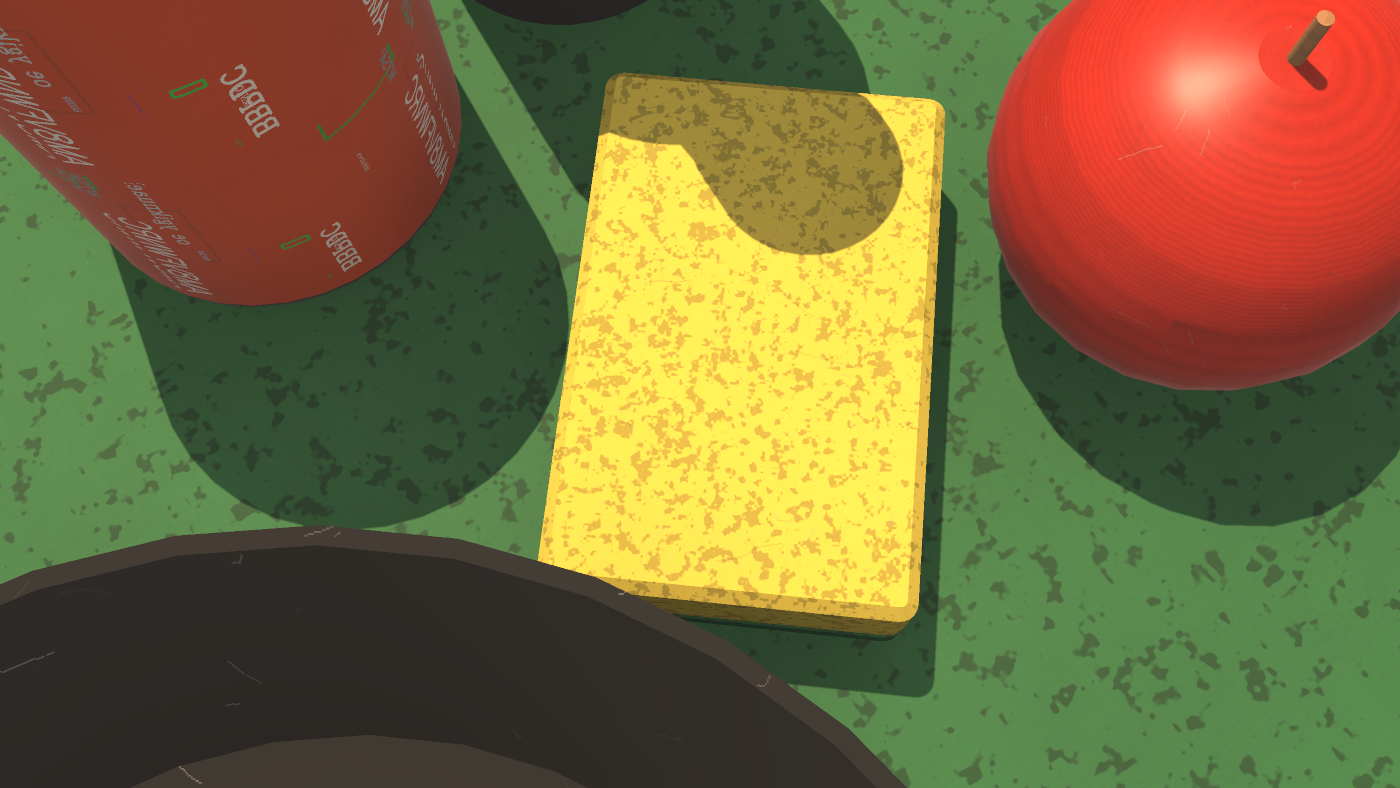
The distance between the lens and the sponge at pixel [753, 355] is 0.228 meters.
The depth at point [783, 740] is 0.195 meters.
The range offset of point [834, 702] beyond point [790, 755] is 0.039 meters.
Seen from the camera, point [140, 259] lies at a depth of 0.243 meters.
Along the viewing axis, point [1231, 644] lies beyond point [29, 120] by 0.046 meters.
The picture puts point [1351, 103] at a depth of 0.194 meters.
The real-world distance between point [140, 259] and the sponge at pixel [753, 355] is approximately 0.112 meters.
